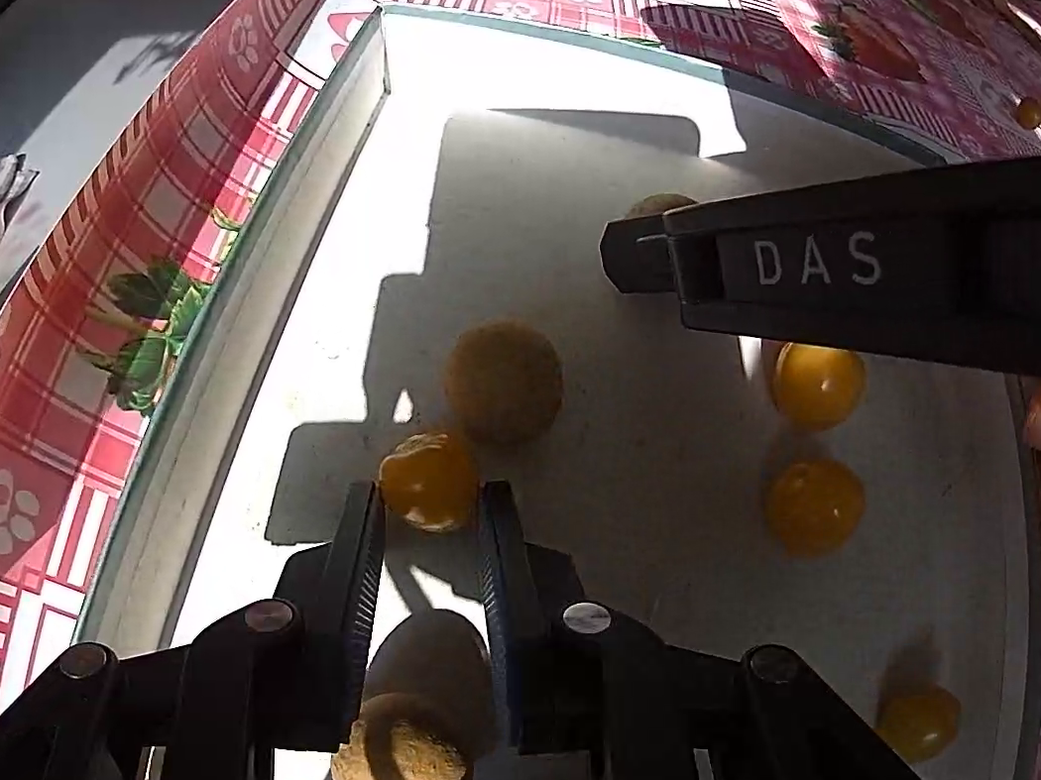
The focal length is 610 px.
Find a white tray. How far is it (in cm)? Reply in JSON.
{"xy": [462, 165], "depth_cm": 18.1}
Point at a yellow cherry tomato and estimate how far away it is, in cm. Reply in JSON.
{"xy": [428, 478], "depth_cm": 11.6}
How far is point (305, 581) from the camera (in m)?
0.087
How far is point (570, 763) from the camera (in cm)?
10.1
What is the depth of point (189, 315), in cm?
14.8
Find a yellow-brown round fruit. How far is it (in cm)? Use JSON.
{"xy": [814, 504], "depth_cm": 11.1}
